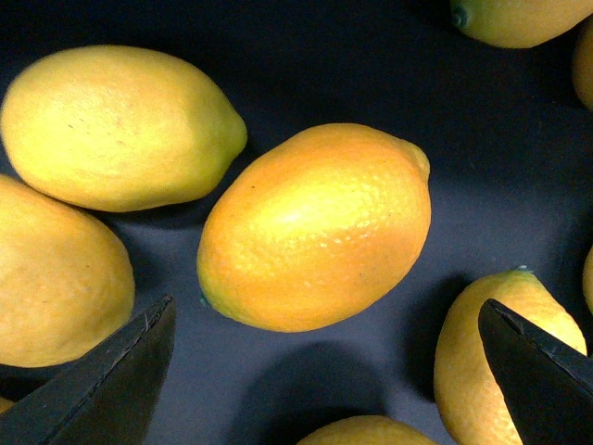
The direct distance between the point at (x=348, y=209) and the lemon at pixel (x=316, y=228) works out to 1.1 centimetres.
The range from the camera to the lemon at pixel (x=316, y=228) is 10.5 centimetres.
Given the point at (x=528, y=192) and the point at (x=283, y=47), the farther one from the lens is the point at (x=528, y=192).
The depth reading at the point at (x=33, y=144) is 10.3 centimetres.
